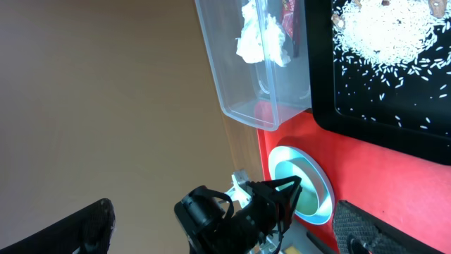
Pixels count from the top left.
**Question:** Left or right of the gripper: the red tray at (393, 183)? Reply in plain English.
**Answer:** My answer: right.

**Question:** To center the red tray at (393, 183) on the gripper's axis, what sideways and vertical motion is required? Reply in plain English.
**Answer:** The gripper should go 9.5 inches to the right and 5.4 inches down.

